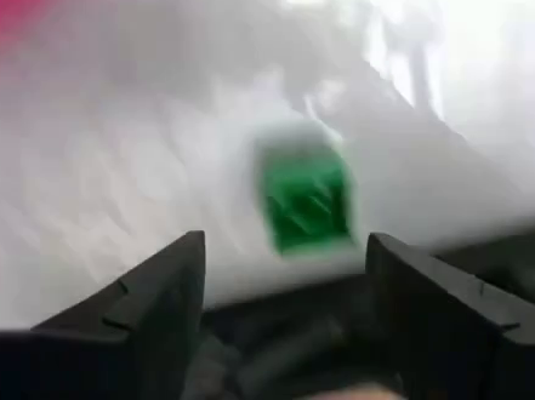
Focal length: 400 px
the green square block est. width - 0.034m.
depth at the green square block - 0.157m.
